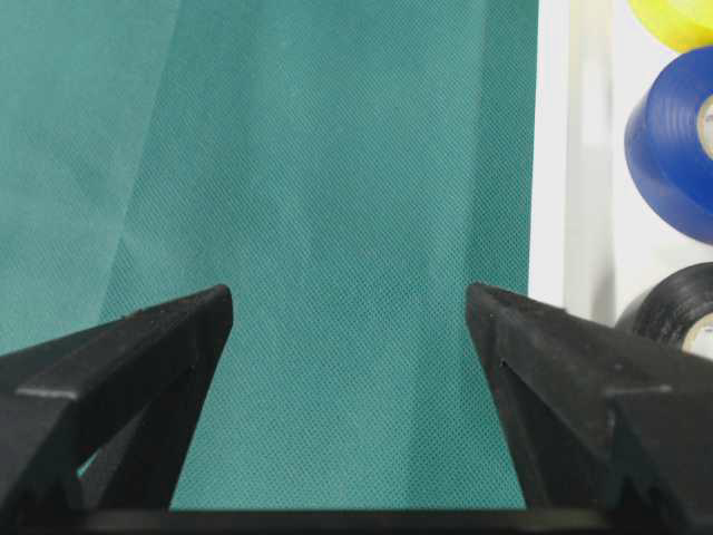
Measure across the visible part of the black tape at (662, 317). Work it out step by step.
Actual size ≈ 1.6 cm
Edge pixels: (655, 286), (695, 322)
Size in the image = sqrt((695 - 655)^2 + (322 - 286)^2) = 54 px
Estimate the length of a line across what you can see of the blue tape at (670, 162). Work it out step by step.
Actual size ≈ 5.7 cm
Edge pixels: (668, 65), (668, 223)
Size in the image = 223 - 65 = 158 px
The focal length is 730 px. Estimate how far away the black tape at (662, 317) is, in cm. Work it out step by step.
Depth = focal length * actual size / size in the image = 730 * 1.6 / 54 = 21.6 cm
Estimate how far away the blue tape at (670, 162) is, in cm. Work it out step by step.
Depth = focal length * actual size / size in the image = 730 * 5.7 / 158 = 26.3 cm
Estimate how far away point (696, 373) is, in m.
0.093
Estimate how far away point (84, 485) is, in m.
0.118
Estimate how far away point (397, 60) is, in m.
0.281
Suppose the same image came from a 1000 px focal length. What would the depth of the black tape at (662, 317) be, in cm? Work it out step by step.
Depth = focal length * actual size / size in the image = 1000 * 1.6 / 54 = 29.6 cm
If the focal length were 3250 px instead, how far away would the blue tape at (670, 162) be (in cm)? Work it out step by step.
Depth = focal length * actual size / size in the image = 3250 * 5.7 / 158 = 117.2 cm
